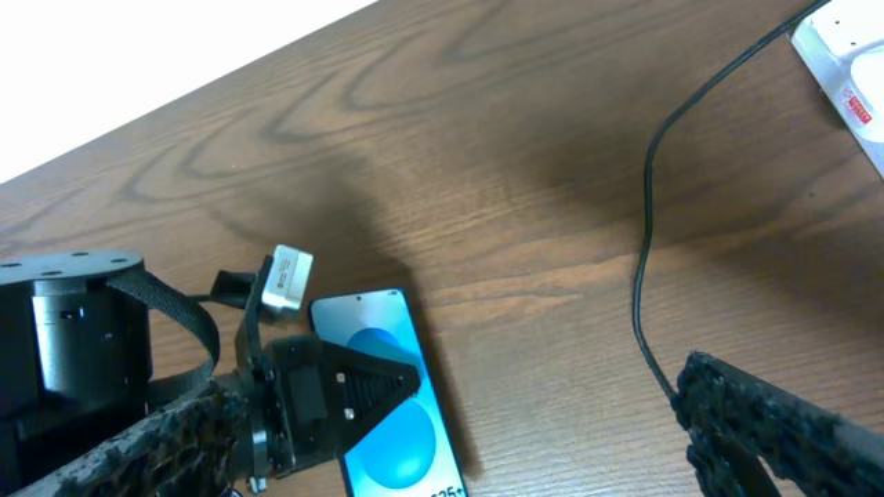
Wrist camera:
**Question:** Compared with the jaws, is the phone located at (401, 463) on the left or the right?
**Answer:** With the gripper as reference, the phone located at (401, 463) sits to the left.

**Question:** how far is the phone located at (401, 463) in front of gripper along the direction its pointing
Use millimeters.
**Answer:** The forward distance from the fingertips along the gripper's axis to the phone located at (401, 463) is 133 millimeters.

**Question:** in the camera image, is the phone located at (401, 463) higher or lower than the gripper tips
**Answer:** The phone located at (401, 463) is lower in the camera image.

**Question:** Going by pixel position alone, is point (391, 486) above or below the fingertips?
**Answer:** Point (391, 486) appears below the fingertips in the camera image.

